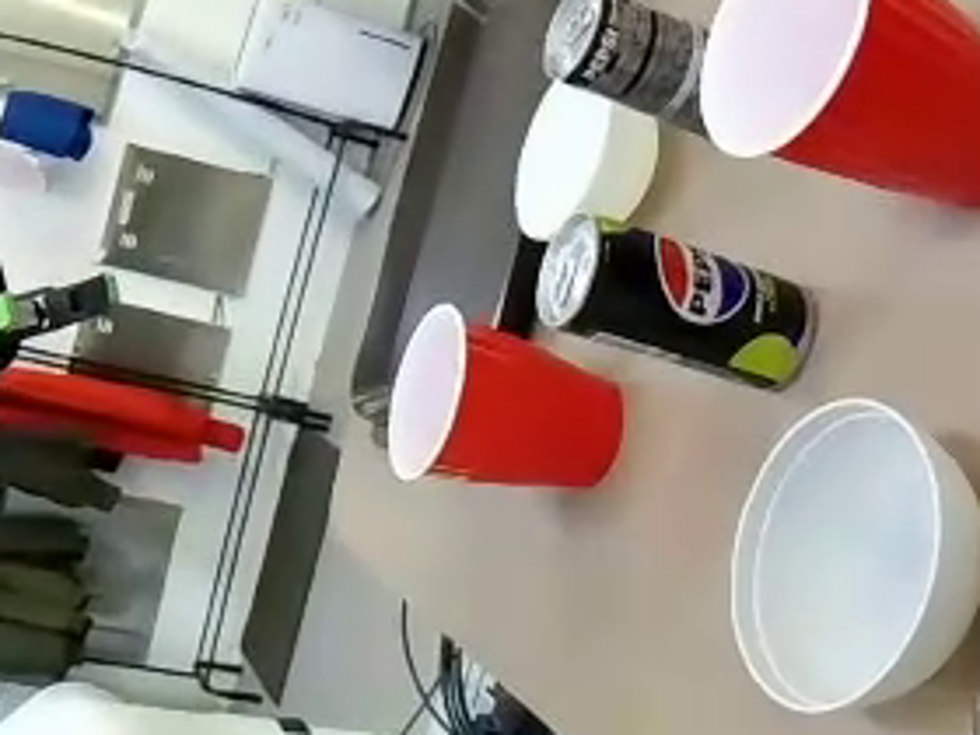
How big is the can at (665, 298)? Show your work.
True span ≈ 12.4 cm
Opposite edges: (542, 261), (811, 342)
Apparent span = √((811 − 542)² + (342 − 261)²) = 281 px
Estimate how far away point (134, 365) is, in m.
4.19
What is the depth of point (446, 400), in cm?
65.3
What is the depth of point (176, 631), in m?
4.46
